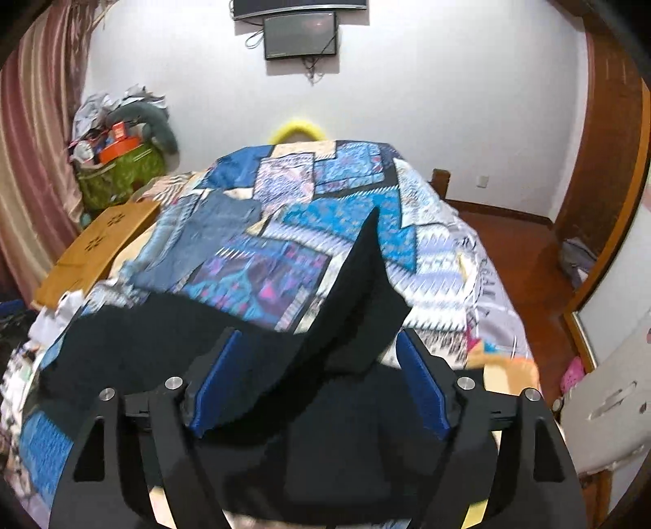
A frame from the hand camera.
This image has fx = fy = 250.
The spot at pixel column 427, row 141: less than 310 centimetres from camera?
yes

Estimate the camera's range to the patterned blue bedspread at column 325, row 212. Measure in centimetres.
about 45.8 centimetres

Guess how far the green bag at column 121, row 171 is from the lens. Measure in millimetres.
about 1075 millimetres

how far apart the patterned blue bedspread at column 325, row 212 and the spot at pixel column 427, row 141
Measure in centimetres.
about 128.0 centimetres

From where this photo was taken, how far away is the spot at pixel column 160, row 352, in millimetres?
about 217 millimetres

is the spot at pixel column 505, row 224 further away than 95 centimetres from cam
yes

